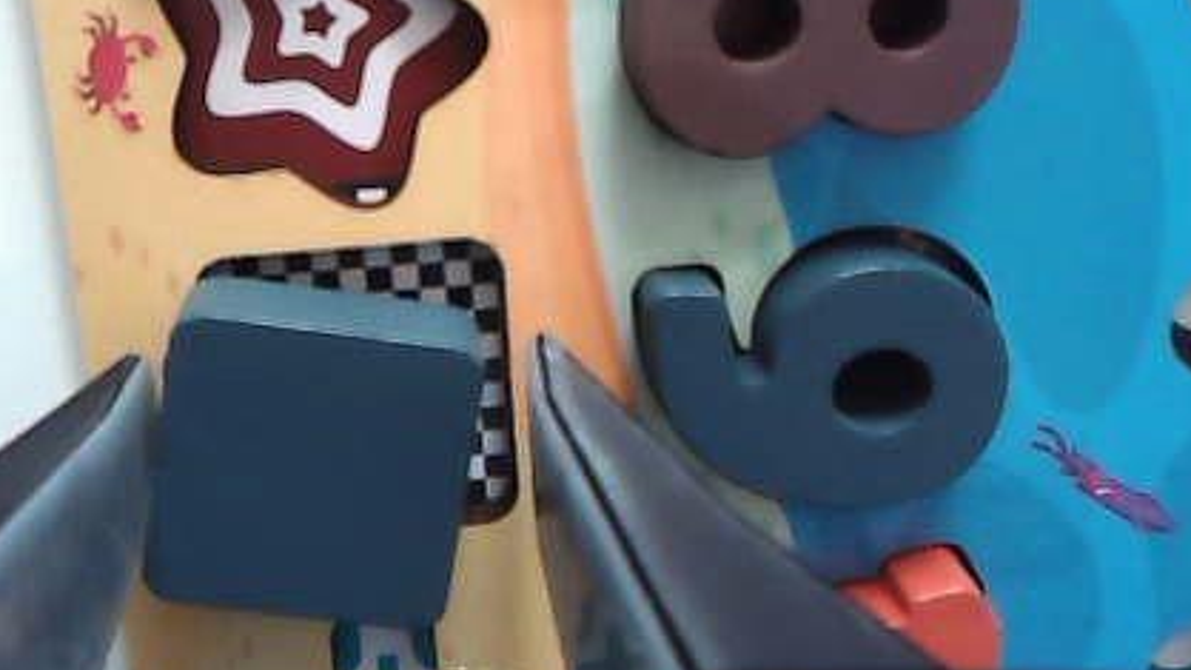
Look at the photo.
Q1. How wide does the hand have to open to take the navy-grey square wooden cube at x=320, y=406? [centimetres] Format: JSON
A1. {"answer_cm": 2.8}

